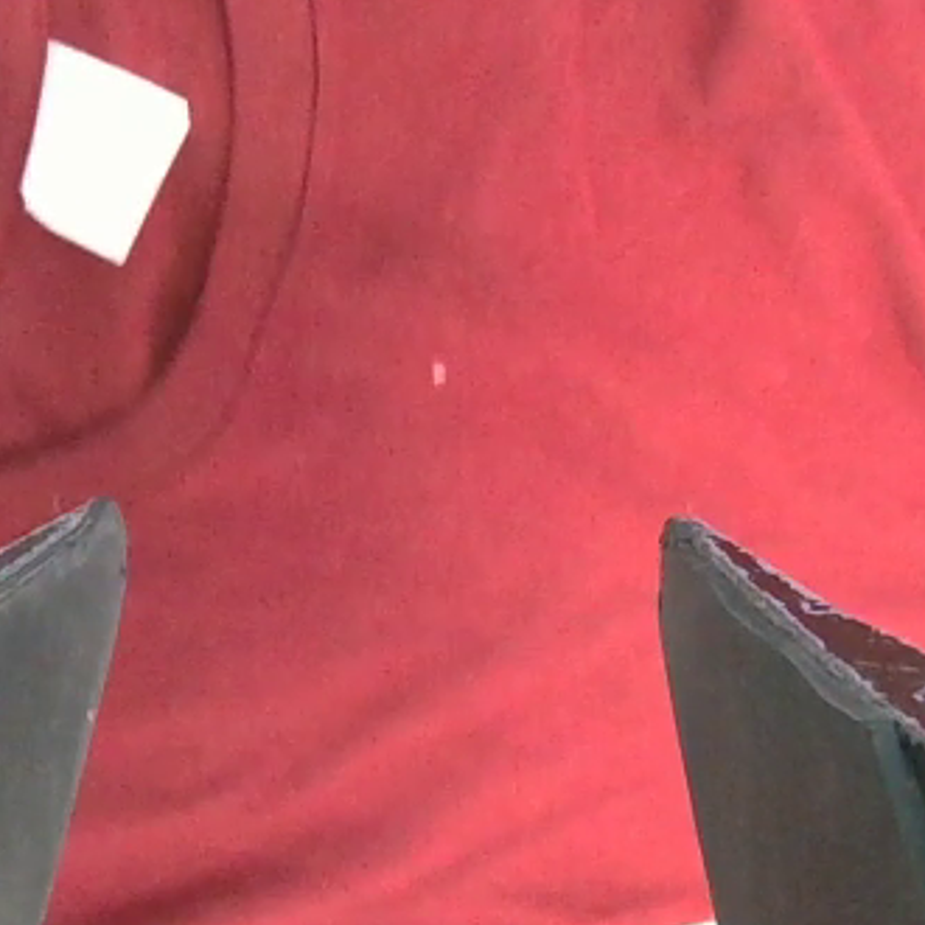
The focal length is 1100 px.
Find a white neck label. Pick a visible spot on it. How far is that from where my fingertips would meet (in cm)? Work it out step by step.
Where the fingertips would meet: at (386, 538), depth ≈ 14.9 cm
White neck label: at (113, 127), depth ≈ 22.6 cm
Forward = object depth - fingertip depth = 22.6 - 14.9 = 7.7 cm
Right of the fingertips ≈ -6.0 cm
Down from the fingertips ≈ -7.6 cm
Total distance = √(forward² + right² + down²) = √(7.7² + (-6.0)² + (-7.6)²) = 12.4 cm
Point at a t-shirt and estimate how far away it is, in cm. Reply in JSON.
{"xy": [780, 135], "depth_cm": 30.8}
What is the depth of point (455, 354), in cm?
27.7
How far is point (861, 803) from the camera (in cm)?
7.9
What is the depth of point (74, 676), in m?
0.131
